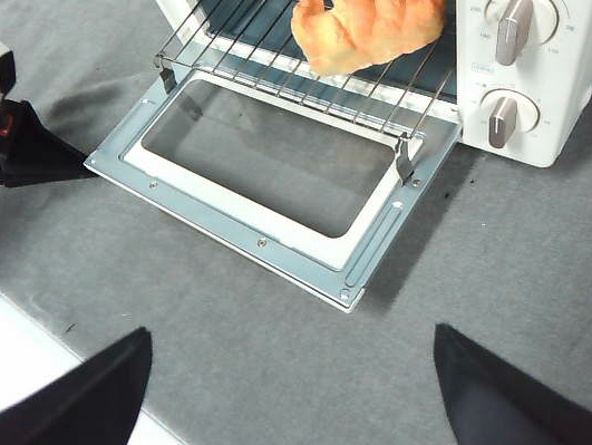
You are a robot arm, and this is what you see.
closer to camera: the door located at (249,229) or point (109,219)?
The door located at (249,229).
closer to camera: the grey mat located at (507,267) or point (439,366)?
Point (439,366).
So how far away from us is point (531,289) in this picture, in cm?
35 cm.
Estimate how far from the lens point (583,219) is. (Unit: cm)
36 cm.
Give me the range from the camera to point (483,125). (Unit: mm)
354 mm.
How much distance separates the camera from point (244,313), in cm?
39 cm.
